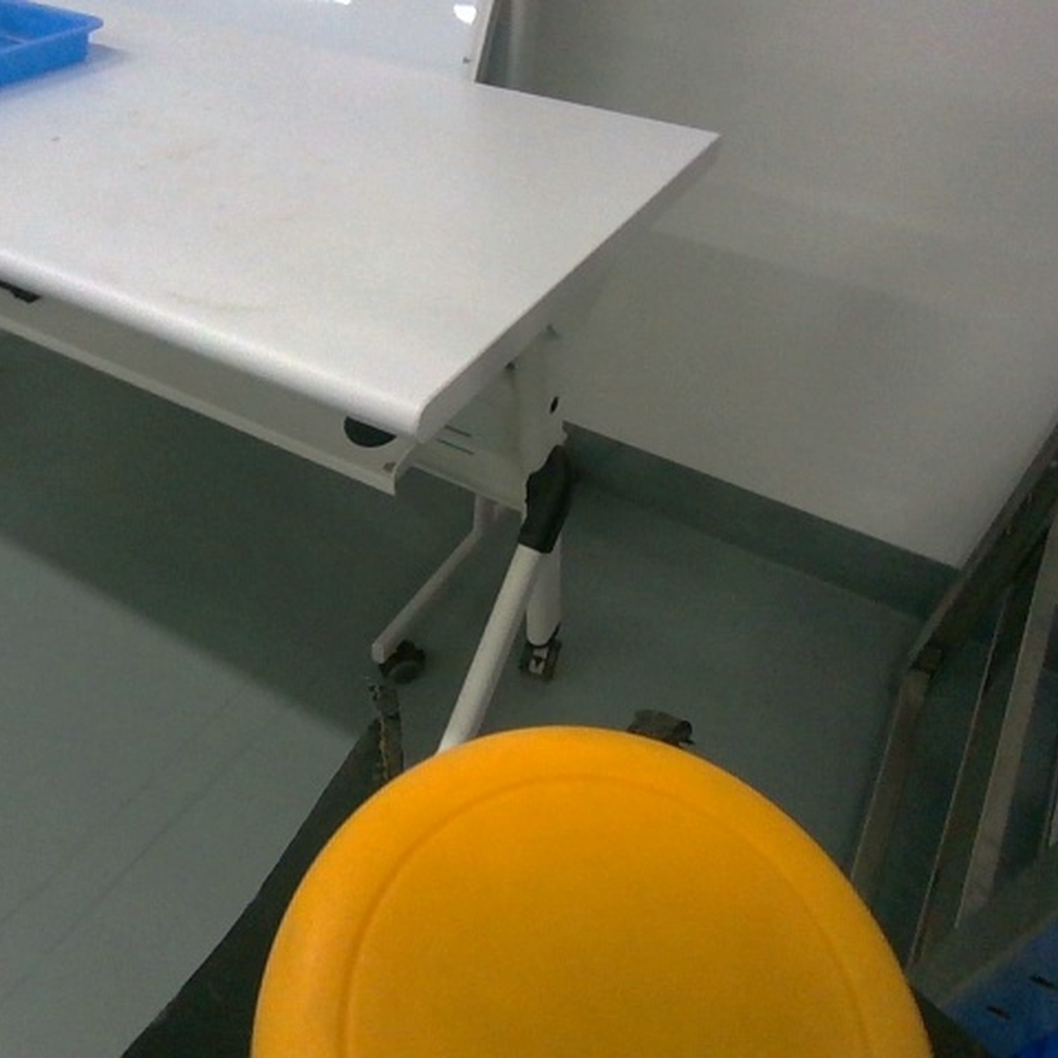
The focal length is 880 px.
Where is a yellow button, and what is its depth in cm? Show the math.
Pixel: (554, 891)
Endpoints: (298, 892), (851, 892)
Apparent size = 851 − 298 = 553 px
True size ≈ 4.6 cm
Depth = focal length × true size ÷ apparent size = 880 × 4.6 ÷ 553 = 7.3 cm
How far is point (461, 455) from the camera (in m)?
0.993
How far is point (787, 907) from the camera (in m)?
0.070
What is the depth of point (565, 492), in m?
0.869
